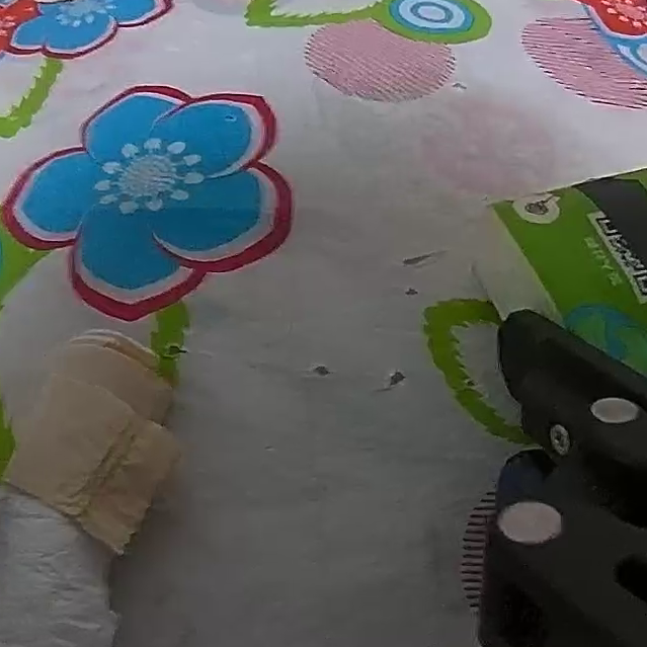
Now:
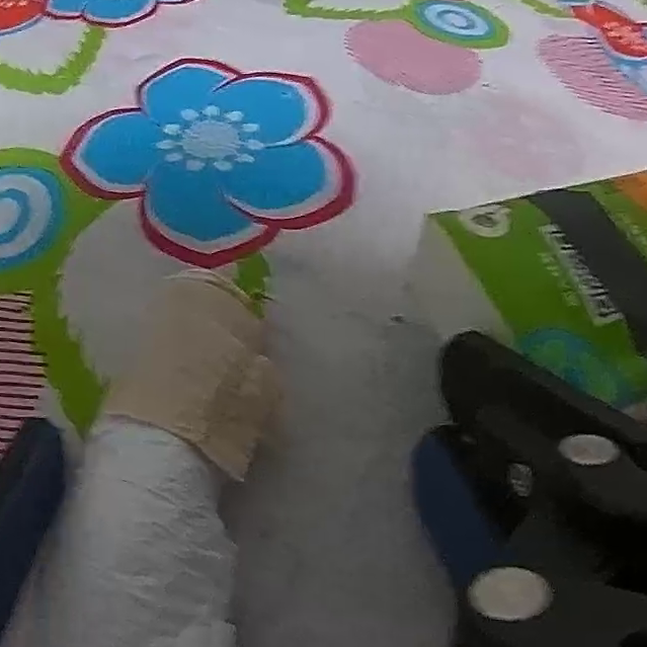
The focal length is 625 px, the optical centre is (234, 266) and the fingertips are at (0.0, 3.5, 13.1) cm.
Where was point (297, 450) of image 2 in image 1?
[198, 516]
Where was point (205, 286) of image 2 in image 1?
[103, 349]
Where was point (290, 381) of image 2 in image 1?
[193, 444]
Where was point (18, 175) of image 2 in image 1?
out of view
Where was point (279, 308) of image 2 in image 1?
[196, 361]
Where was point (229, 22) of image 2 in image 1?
[185, 41]
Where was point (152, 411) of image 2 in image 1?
[33, 482]
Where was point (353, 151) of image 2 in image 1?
[295, 177]
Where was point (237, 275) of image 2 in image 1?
[156, 328]
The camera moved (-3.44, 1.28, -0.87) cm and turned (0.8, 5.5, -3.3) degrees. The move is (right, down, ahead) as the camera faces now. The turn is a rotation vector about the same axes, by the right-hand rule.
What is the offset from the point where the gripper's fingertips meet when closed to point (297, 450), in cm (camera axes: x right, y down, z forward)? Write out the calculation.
Match in image 1: (198, 516)
Lens distortion: large, but it mostly cancels out here
Without the rotation = (198, 516) rotated by (-0.8, -5.5, 3.3) degrees = (122, 525)
Disparity in x = 122 - 297 = -175 px
Pixels from centre = 122 - 234 = -112 px
Depth = (focal length × move right - pixels from centre × move ahead) / disparity = (625 × (-3.44) - (-112) × (-0.87)) / (-175) = (-2150 - 97.44) / (-175) = -2247.44 / (-175) = 12.8 cm
Right of the camera = (x - centre x) × depth / focal length = (297 - 234) × 12.8 / 625 = 1.3 cm
Down from the camera = (y - centre y) × depth / focal length = (450 - 266) × 12.8 / 625 = 3.8 cm
Offset = (right, down, depth) - fingertips = (1.3, 3.8, 12.8) - (0.0, 3.5, 13.1) = (1.3, 0.3, -0.3) cm
Between the fingers? yes
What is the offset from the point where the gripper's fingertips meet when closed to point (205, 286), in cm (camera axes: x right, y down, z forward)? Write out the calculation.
Match in image 1: (103, 349)
Lens distortion: small
Without the rotation = (103, 349) rotated by (-0.8, -5.5, 3.3) degrees = (34, 350)
Disparity in x = 34 - 205 = -171 px
Pixels from centre = 34 - 234 = -200 px
Depth = (focal length × move right - pixels from centre × move ahead) / disparity = (625 × (-3.44) - (-200) × (-0.87)) / (-171) = (-2150 - 174) / (-171) = -2324 / (-171) = 13.6 cm
Right of the camera = (x - centre x) × depth / focal length = (205 - 234) × 13.6 / 625 = -0.6 cm
Down from the camera = (y - centre y) × depth / focal length = (286 - 266) × 13.6 / 625 = 0.4 cm
Offset = (right, down, depth) - fingertips = (-0.6, 0.4, 13.6) - (0.0, 3.5, 13.1) = (-0.6, -3.1, 0.5) cm
Between the fingers? no
